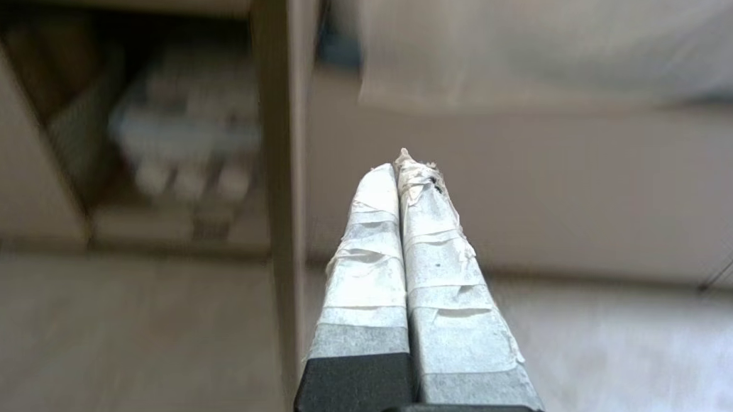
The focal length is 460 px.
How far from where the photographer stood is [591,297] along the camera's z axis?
96.7cm

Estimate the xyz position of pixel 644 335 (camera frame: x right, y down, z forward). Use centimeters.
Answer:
(55.6, 25.9, 91.4)

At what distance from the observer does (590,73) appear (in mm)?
686

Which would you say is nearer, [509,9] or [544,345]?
[509,9]

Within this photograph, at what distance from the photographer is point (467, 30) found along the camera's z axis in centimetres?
64.8

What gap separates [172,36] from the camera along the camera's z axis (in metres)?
0.999

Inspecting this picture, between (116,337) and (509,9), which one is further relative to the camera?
(116,337)

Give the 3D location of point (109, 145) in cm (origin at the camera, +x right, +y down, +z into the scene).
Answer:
(-55.6, -13.1, 97.4)

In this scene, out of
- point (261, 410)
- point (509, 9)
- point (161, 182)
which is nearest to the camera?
point (509, 9)

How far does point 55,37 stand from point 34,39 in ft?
0.188

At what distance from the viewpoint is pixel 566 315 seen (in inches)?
36.59

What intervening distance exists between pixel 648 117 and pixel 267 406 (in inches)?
29.73

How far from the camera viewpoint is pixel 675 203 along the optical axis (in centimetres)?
82.3

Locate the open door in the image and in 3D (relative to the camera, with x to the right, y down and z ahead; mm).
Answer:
(279, 157), at (-41, -23, 218)

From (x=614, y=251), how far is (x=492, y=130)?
0.415 meters

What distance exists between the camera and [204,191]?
86.8cm

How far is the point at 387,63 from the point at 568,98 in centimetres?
27.6

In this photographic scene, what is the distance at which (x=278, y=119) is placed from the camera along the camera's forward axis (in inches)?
8.07
